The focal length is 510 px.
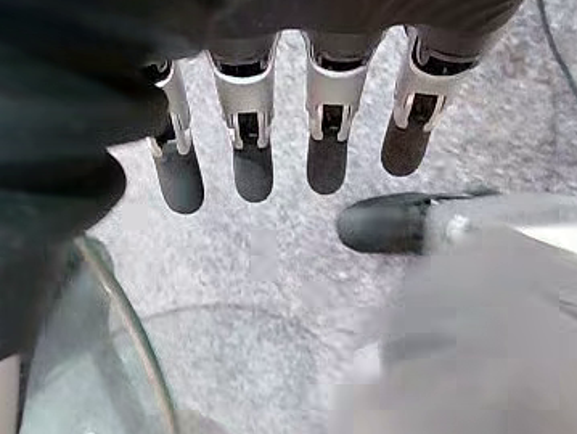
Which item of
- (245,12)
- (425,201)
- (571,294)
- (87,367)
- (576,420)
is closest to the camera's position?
(245,12)

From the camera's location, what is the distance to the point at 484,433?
107 mm

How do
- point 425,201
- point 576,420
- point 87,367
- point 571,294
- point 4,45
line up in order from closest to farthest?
point 4,45, point 576,420, point 571,294, point 425,201, point 87,367

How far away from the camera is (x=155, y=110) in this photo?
66 millimetres

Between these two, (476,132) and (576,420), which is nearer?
(576,420)

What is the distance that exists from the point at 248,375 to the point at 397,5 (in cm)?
66.3

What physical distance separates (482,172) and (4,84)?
0.633 meters

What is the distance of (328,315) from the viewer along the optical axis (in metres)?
0.662

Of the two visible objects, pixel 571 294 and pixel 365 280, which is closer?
pixel 571 294

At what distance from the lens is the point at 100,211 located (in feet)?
0.199

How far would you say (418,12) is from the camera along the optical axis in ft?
0.276

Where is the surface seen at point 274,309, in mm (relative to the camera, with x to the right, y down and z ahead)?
(-19, 126, 680)

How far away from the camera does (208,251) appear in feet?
2.316

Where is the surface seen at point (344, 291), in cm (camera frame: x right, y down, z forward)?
(7.4, 9.8, 65.7)

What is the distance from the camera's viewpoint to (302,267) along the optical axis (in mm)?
671

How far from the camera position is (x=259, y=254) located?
27.04 inches

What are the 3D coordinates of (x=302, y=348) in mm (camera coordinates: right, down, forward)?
(21, 177, 670)

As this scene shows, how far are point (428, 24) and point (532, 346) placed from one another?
85 millimetres

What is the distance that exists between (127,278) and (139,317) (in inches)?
2.33

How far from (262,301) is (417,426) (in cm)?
57.6

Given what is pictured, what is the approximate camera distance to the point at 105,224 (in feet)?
2.457

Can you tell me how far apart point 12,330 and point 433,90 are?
11.2cm

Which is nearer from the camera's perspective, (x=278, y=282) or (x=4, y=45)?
(x=4, y=45)
